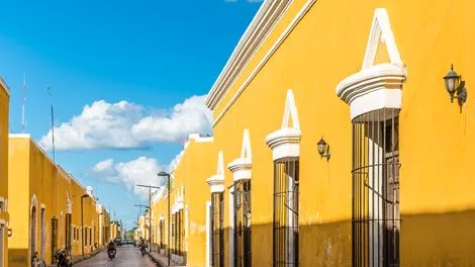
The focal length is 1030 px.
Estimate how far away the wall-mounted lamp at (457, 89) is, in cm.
821.1
